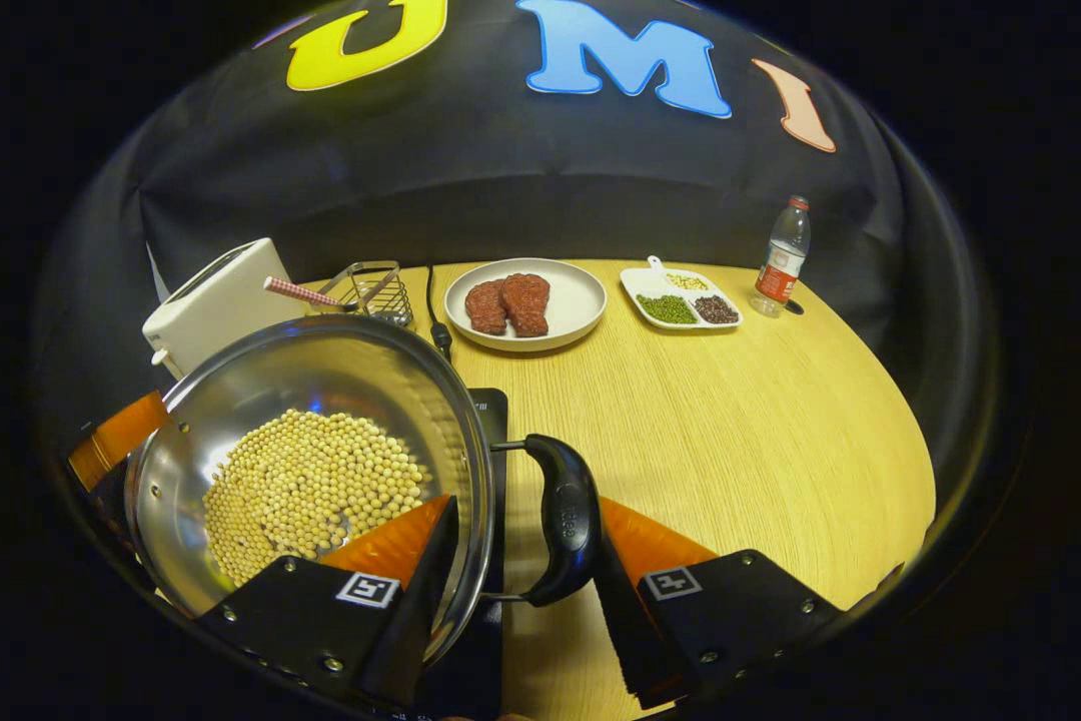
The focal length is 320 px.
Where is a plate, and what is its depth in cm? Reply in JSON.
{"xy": [575, 306], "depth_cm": 39.4}
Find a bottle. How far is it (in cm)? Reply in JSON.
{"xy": [771, 291], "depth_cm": 34.2}
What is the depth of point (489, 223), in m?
0.46
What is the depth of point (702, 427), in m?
0.25
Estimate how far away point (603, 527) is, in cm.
10.6
